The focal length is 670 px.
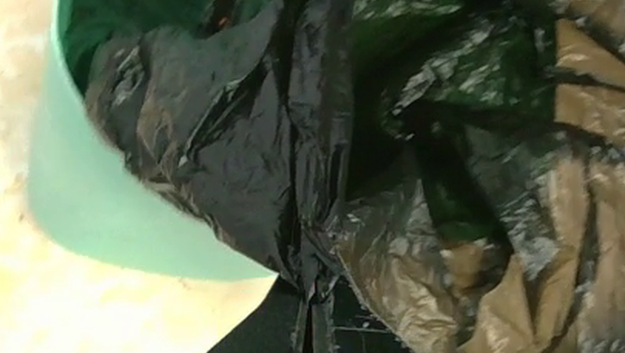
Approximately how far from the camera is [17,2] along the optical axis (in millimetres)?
456

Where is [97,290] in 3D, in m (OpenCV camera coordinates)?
(-0.140, 0.075, 0.435)

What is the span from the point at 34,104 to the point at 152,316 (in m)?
0.162

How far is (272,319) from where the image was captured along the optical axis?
10.3 cm

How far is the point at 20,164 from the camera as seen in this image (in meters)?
0.431

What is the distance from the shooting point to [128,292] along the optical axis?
0.444 metres

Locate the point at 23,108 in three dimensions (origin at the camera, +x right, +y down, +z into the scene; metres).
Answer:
(-0.191, -0.045, 0.441)

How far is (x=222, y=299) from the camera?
47.2 centimetres

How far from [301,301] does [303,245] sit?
2.6 cm

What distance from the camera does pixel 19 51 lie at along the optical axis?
449 millimetres

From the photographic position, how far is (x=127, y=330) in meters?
0.437

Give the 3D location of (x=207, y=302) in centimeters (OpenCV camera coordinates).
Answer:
(-7.3, 8.8, 46.7)

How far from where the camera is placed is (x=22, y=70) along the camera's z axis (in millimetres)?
447

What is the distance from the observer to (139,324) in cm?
44.2
